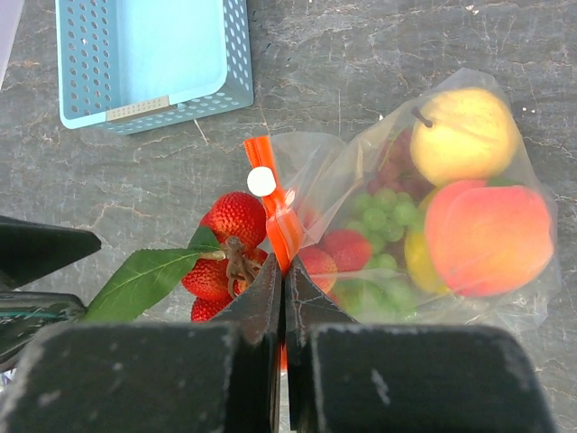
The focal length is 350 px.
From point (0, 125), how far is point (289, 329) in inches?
26.49

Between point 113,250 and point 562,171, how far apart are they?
19.66 inches

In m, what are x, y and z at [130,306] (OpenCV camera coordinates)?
(-0.081, 0.045, 0.179)

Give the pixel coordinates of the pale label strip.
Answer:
(138, 108)

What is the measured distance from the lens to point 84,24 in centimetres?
42.0

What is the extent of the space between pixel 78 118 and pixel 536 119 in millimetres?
451

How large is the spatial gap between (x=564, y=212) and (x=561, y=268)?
0.158 feet

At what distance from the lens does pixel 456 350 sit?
3.3cm

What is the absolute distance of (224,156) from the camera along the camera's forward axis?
410 millimetres

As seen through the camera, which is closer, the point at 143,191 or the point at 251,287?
the point at 251,287

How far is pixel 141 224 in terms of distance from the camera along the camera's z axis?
44.6 cm

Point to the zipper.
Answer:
[281, 226]

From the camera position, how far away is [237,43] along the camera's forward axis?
0.360 meters

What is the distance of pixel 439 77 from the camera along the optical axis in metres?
0.337

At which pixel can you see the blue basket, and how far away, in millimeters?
(236,54), 357 millimeters

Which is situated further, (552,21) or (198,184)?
(198,184)

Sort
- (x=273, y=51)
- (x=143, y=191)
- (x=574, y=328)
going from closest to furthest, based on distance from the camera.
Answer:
(x=574, y=328) → (x=273, y=51) → (x=143, y=191)

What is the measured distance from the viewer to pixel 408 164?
1.083ft

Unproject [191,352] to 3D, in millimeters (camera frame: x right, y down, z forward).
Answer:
(-9, 13, 33)

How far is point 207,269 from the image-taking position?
227mm
